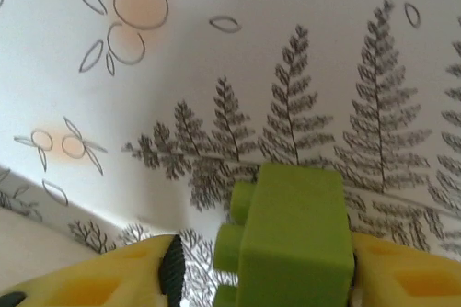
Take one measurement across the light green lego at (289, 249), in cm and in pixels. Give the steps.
Actual size ≈ 2.4 cm
Edge pixels: (215, 246), (352, 253)
Size in pixels = √((352 - 215)² + (253 - 246)²) = 137 px
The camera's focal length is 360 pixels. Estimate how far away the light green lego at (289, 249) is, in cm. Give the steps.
Depth = focal length · actual size / size in pixels = 360 · 2.4 / 137 = 6.3 cm
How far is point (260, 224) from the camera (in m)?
0.066
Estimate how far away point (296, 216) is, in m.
0.069
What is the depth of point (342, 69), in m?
0.078
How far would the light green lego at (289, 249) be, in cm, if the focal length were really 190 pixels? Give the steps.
Depth = focal length · actual size / size in pixels = 190 · 2.4 / 137 = 3.3 cm
